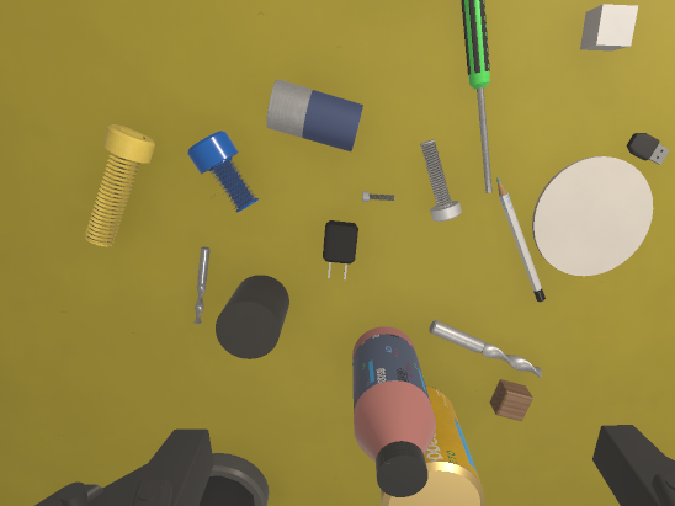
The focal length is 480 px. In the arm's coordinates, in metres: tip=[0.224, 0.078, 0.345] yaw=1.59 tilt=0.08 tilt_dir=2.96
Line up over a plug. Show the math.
Plug: at (340, 243)
Spot straight below the gripper: (366, 223)
Offset right in the image: about -0.021 m
Offset up in the image: about -0.011 m
Image right, in the arm's axes = (cos(yaw), sin(yaw)) = (cos(1.59), sin(1.59)) = (-0.019, 1.000)
Image up, in the arm's axes = (-sin(yaw), cos(yaw)) = (-1.000, -0.019)
Move = offset right * image right + offset up * image up = -0.021 * (-0.019, 1.000) + (-0.011) * (-1.000, -0.019) = (0.011, -0.021) m
Goal = tip + move = (0.224, 0.078) + (0.011, -0.021) = (0.235, 0.057) m
Distance to move = sqrt(0.011^2 + (-0.021)^2) = 0.024 m
Lined up to begin with (within 0.02 m)? 0.024 >= 0.02, so no
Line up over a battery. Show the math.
Battery: at (313, 115)
Spot straight below the gripper: (366, 223)
Offset right in the image: about -0.037 m
Offset up in the image: about 0.080 m
Image right, in the arm's axes = (cos(yaw), sin(yaw)) = (cos(1.59), sin(1.59)) = (-0.019, 1.000)
Image up, in the arm's axes = (-sin(yaw), cos(yaw)) = (-1.000, -0.019)
Move = offset right * image right + offset up * image up = -0.037 * (-0.019, 1.000) + 0.080 * (-1.000, -0.019) = (-0.079, -0.039) m
Goal = tip + move = (0.224, 0.078) + (-0.079, -0.039) = (0.145, 0.039) m
Distance to move = sqrt((-0.079)^2 + (-0.039)^2) = 0.088 m
Lined up to begin with (within 0.02 m)? 0.088 >= 0.02, so no
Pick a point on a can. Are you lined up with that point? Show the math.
Can: at (445, 486)
Spot straight below the gripper: (366, 223)
Offset right in the image: about 0.052 m
Offset up in the image: about -0.162 m
Image right, in the arm's axes = (cos(yaw), sin(yaw)) = (cos(1.59), sin(1.59)) = (-0.019, 1.000)
Image up, in the arm's axes = (-sin(yaw), cos(yaw)) = (-1.000, -0.019)
Move = offset right * image right + offset up * image up = 0.052 * (-0.019, 1.000) + (-0.162) * (-1.000, -0.019) = (0.161, 0.055) m
Goal = tip + move = (0.224, 0.078) + (0.161, 0.055) = (0.385, 0.133) m
Distance to move = sqrt(0.161^2 + 0.055^2) = 0.170 m
Lined up (within 0.02 m)? 0.170 >= 0.02, so no
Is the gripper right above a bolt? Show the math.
Bolt: at (379, 197)
Spot straight below the gripper: (366, 223)
Offset right in the image: about 0.009 m
Offset up in the image: about 0.022 m
Image right, in the arm's axes = (cos(yaw), sin(yaw)) = (cos(1.59), sin(1.59)) = (-0.019, 1.000)
Image up, in the arm's axes = (-sin(yaw), cos(yaw)) = (-1.000, -0.019)
Move = offset right * image right + offset up * image up = 0.009 * (-0.019, 1.000) + 0.022 * (-1.000, -0.019) = (-0.022, 0.009) m
Goal = tip + move = (0.224, 0.078) + (-0.022, 0.009) = (0.202, 0.087) m
Distance to move = sqrt((-0.022)^2 + 0.009^2) = 0.024 m
Lined up (within 0.02 m)? 0.024 >= 0.02, so no
